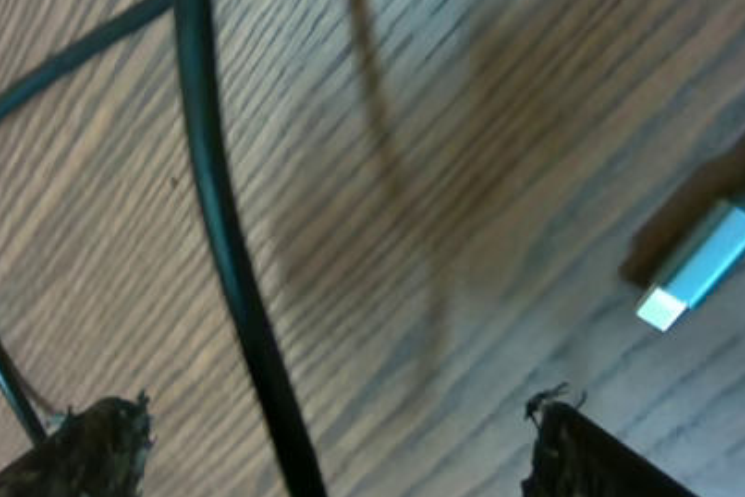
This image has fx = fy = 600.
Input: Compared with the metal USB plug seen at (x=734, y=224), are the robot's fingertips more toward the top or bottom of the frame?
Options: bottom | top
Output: bottom
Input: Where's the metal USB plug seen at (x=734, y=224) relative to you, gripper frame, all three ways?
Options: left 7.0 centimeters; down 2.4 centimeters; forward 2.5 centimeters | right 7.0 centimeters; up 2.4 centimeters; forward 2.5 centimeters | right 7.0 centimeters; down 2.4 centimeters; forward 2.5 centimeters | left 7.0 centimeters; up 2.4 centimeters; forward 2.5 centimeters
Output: right 7.0 centimeters; up 2.4 centimeters; forward 2.5 centimeters
